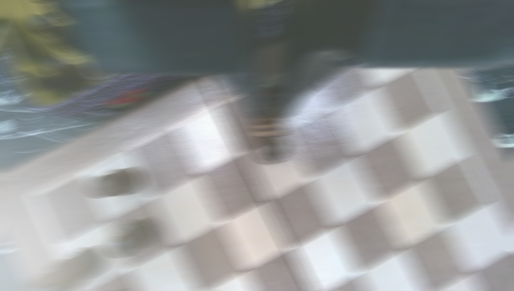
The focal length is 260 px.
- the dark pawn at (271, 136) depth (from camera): 6 inches
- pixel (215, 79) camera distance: 6 inches
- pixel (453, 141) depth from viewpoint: 6 inches
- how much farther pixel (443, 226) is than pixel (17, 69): 1 inch
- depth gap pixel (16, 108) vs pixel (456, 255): 1 inch
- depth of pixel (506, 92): 7 inches
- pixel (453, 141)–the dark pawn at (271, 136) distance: 4 inches
